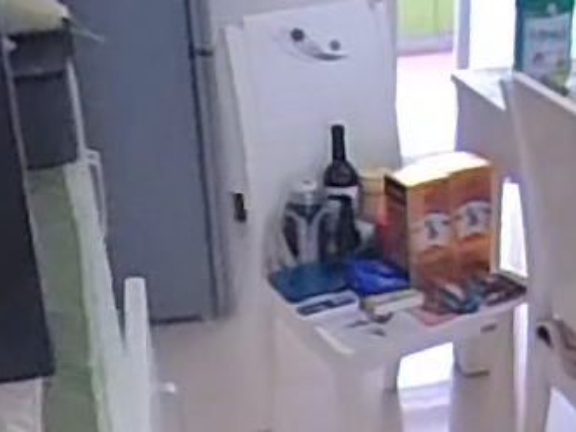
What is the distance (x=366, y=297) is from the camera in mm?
2144

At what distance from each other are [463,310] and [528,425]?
0.28 metres

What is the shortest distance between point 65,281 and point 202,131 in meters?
1.76

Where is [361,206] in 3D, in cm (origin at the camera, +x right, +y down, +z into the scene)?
(15.1, -1.9, 227.0)

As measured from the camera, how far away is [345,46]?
2.33 m

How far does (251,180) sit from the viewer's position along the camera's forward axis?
8.987ft

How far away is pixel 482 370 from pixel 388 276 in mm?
633

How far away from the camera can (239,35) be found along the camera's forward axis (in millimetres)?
2257

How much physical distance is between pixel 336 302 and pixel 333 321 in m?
0.04

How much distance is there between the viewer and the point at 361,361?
2.08m

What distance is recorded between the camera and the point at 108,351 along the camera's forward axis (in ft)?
4.12

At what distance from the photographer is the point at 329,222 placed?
2.26 metres

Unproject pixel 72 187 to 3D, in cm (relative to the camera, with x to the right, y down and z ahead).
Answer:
(-31.2, -4.1, 161.3)

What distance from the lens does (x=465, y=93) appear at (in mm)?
2403

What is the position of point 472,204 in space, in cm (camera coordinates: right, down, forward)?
(36.1, -2.2, 215.4)

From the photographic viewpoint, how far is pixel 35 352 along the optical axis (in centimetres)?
108.7
